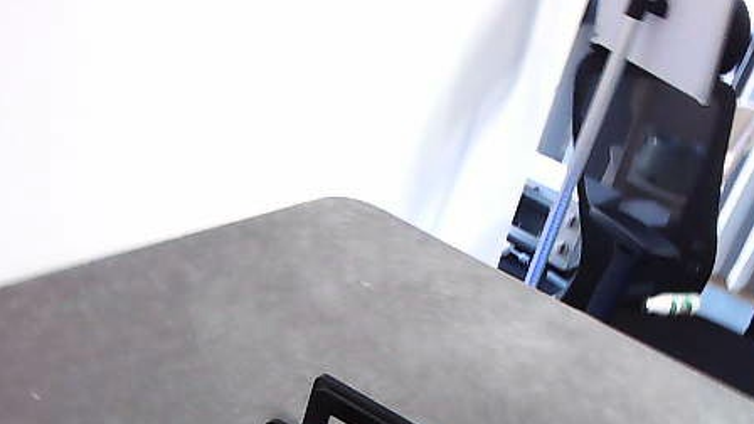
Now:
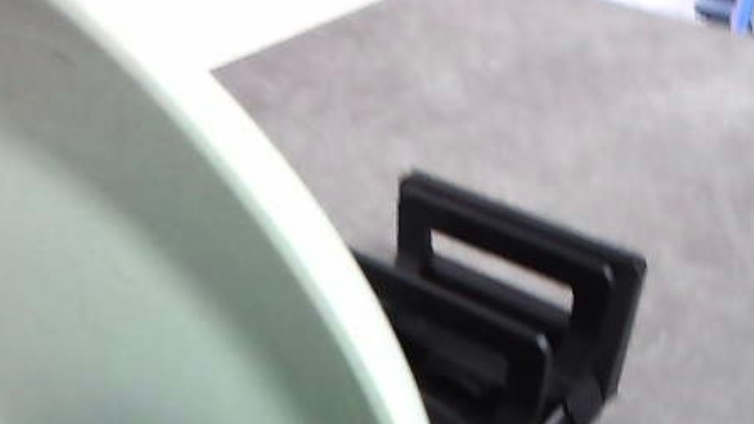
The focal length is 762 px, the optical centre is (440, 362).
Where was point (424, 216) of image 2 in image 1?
[328, 405]
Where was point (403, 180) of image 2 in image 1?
[316, 379]
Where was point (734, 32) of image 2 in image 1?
[530, 289]
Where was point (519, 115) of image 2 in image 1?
[381, 326]
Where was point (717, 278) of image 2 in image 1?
out of view
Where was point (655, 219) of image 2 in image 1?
[468, 419]
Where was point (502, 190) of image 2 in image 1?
[367, 383]
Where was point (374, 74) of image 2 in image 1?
[275, 275]
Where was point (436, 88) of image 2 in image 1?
[322, 294]
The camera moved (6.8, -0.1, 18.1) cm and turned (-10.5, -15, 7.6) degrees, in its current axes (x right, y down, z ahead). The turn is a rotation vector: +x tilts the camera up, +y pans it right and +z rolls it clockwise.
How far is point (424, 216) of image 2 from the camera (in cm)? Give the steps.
In image 1: (328, 405)
Lens distortion: small
Without the rotation = (328, 405) rotated by (10.5, 15, -7.6) degrees = (526, 266)
Parallax in x = 526 - 424 = 102 px
Pixels from centre = 526 - 440 = 86 px
Depth = (focal length · move right - pixels from centre · move ahead) / parallax = (762 · 6.8 - 86 · 18.1) / 102 = (5181.6 - 1556.6) / 102 = 3625 / 102 = 35.5 cm
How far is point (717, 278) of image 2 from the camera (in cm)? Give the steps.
In image 1: out of view, so can't triangulate
Depth by eye ≈ 41.8 cm
